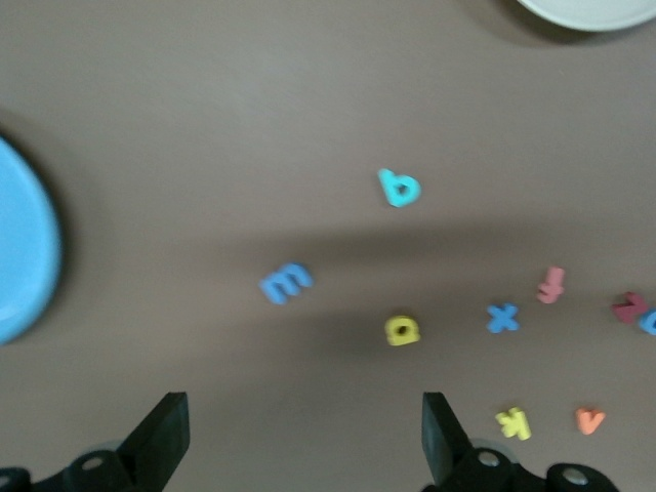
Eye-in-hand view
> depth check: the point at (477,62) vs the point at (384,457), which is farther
The point at (384,457), it's more distant.
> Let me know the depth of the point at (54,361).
The depth is 13.5 inches.
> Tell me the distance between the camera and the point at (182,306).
Roughly 13.4 inches from the viewpoint.
